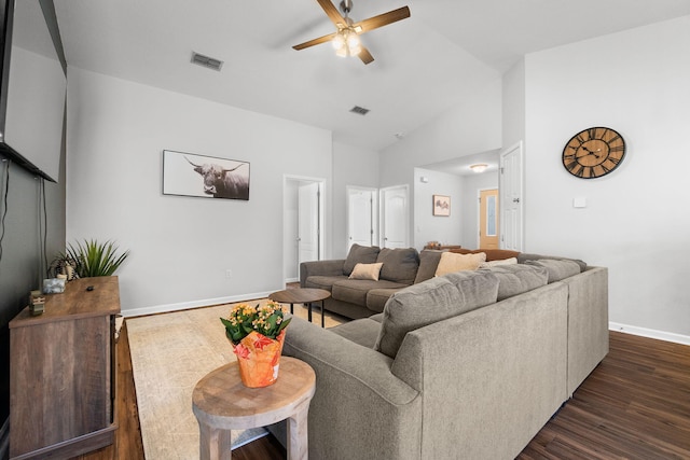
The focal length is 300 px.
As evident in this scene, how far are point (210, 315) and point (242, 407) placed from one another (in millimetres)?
3245

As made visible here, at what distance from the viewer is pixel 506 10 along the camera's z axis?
10.3ft

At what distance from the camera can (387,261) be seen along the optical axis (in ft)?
12.3

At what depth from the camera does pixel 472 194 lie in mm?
7344

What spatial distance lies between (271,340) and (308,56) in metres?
3.75

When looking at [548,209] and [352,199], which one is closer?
[548,209]

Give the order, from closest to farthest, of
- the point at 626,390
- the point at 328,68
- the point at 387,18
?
the point at 626,390
the point at 387,18
the point at 328,68

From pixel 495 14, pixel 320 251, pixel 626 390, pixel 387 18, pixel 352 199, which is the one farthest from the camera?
pixel 352 199

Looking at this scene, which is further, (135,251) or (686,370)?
(135,251)

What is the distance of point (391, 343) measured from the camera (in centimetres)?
116

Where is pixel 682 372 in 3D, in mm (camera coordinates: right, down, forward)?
(2589, 1090, 2332)

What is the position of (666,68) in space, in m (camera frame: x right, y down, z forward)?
(3.20, -1.61, 3.02)

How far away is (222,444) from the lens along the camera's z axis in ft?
3.57

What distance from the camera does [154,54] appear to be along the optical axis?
340 cm

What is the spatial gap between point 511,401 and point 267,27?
380cm

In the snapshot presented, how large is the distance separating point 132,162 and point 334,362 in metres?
3.94

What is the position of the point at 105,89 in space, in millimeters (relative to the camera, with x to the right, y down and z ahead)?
(-2855, -1668, 3623)

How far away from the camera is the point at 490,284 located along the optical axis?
1.38 metres

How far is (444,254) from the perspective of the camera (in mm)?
3246

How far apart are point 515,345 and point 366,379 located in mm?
760

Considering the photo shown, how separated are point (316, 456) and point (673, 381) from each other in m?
2.65

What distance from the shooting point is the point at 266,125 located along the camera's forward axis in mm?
4844
